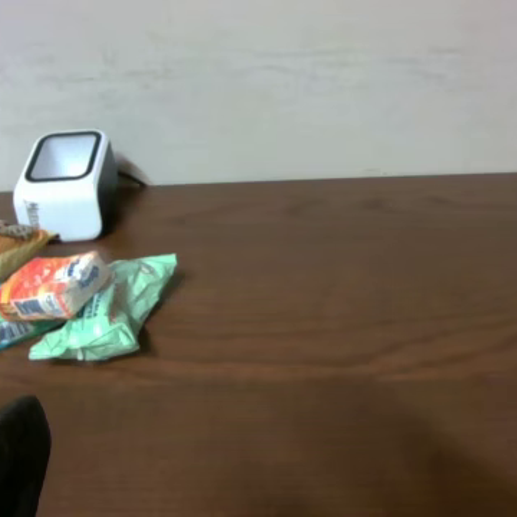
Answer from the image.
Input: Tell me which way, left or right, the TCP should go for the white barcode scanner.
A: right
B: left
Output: B
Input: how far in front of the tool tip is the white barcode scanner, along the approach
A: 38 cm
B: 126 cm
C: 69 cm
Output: A
